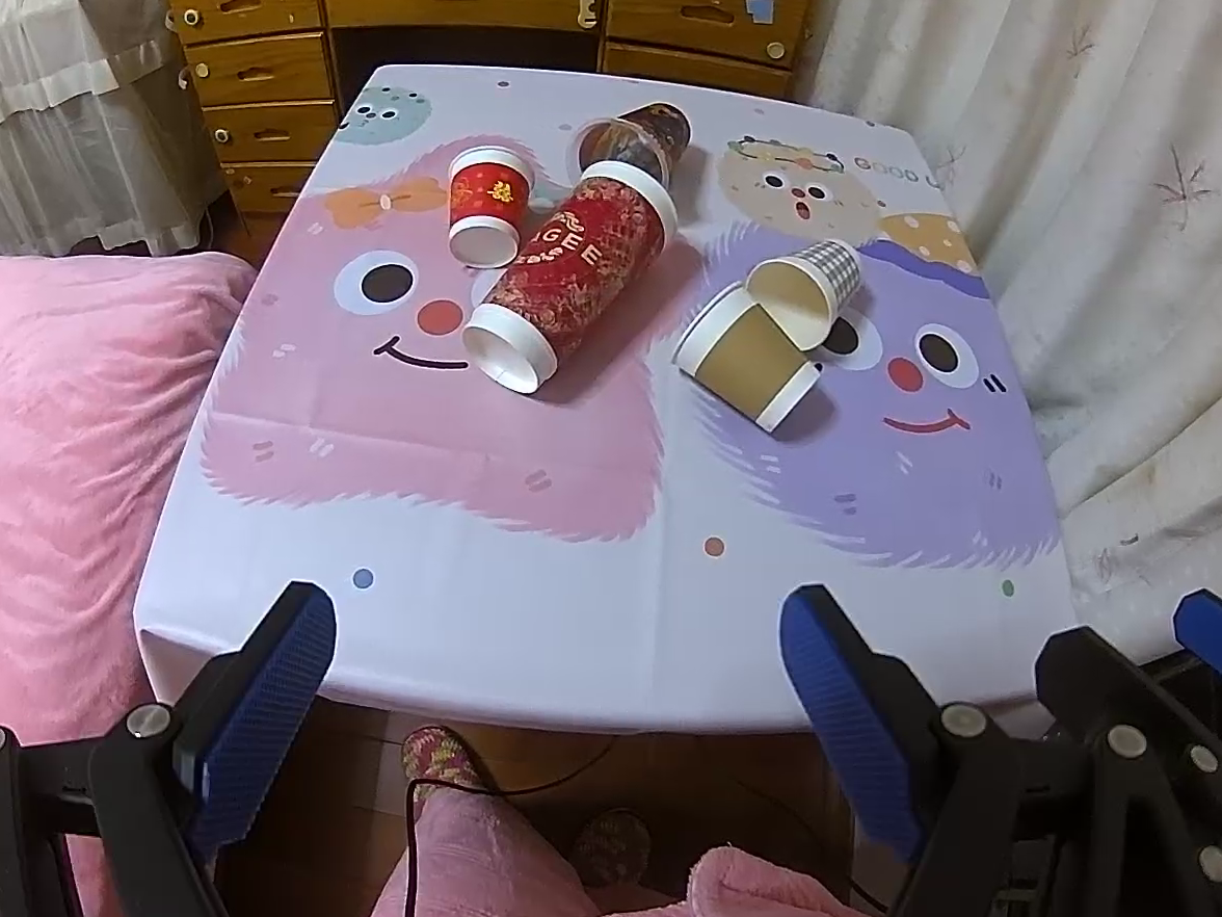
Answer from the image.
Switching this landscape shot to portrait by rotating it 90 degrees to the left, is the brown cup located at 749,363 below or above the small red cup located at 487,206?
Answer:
above
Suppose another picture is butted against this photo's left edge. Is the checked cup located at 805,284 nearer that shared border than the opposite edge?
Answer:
no
